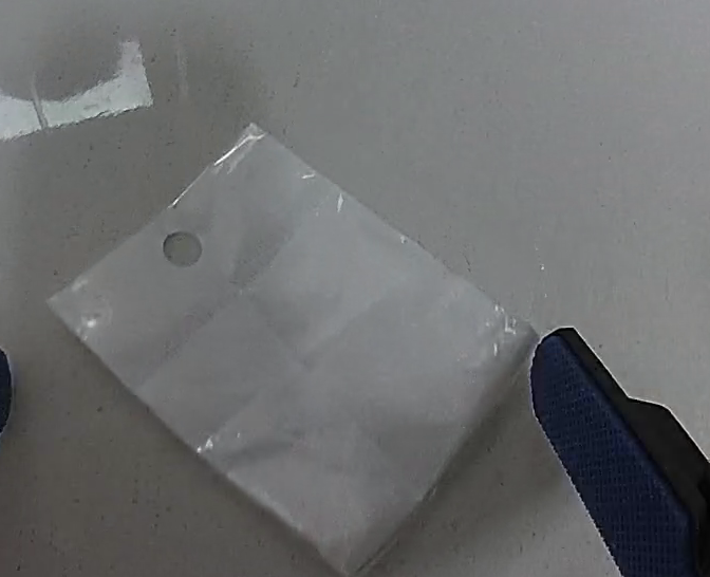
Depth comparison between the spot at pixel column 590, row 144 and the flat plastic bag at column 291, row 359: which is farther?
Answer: The spot at pixel column 590, row 144
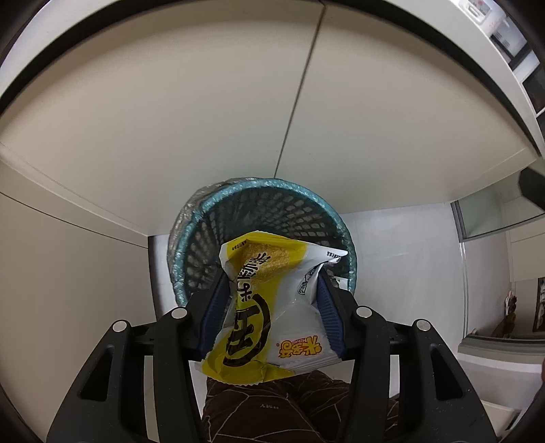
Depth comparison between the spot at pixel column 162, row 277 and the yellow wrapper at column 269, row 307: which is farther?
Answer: The spot at pixel column 162, row 277
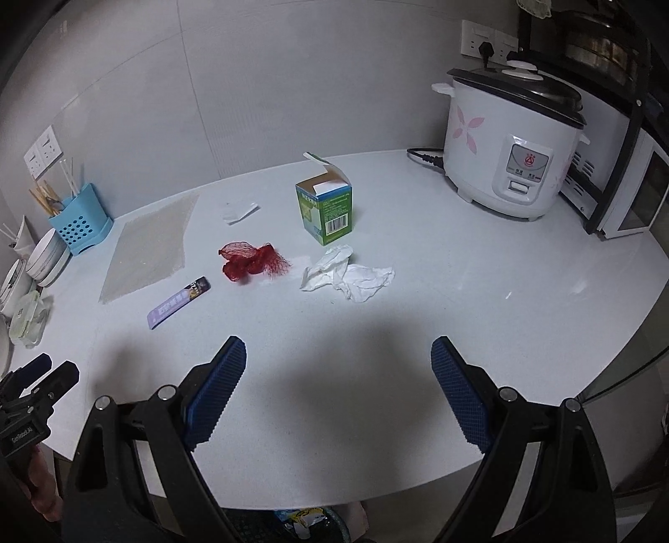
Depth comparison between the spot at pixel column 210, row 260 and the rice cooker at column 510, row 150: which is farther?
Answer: The spot at pixel column 210, row 260
